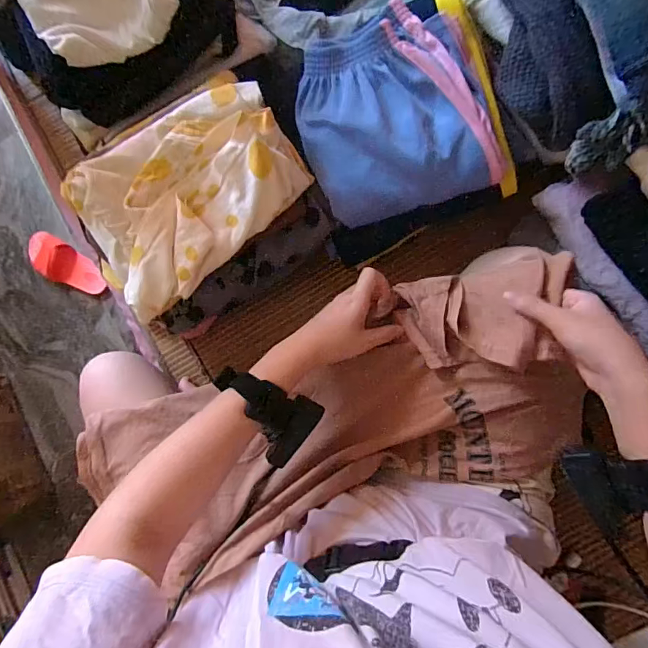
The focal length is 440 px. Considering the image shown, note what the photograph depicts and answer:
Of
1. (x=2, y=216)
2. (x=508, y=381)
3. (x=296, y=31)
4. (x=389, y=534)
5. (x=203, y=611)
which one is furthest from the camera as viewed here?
(x=2, y=216)

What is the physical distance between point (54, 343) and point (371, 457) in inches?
35.45

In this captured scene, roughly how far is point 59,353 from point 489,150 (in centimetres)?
103.4

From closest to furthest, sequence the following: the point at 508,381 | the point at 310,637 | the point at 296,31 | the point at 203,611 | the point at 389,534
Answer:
1. the point at 310,637
2. the point at 203,611
3. the point at 389,534
4. the point at 508,381
5. the point at 296,31

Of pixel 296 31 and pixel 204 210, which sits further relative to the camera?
pixel 296 31

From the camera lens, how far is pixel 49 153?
0.67 metres

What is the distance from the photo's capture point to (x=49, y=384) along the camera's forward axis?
3.372ft

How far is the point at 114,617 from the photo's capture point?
24.3 centimetres

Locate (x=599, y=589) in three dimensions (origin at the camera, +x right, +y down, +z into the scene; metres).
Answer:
(0.329, 0.314, 0.556)

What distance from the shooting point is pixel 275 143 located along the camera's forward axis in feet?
1.53

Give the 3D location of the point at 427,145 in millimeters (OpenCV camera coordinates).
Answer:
(111, -196, 466)

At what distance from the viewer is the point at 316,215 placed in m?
0.53

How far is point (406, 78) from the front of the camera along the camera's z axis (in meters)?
0.47

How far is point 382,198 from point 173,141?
240 mm

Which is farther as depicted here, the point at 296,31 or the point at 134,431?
the point at 296,31

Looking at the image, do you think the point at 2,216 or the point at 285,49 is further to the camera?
the point at 2,216

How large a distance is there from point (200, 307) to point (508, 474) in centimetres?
39.6

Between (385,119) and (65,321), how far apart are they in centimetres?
93.3

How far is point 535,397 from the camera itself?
0.47 m

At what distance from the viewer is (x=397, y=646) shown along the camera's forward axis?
0.25m

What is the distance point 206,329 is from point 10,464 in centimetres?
67.8

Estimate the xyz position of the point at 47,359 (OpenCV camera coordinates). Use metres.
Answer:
(-0.671, 0.080, 1.040)

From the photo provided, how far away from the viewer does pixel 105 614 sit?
241 mm
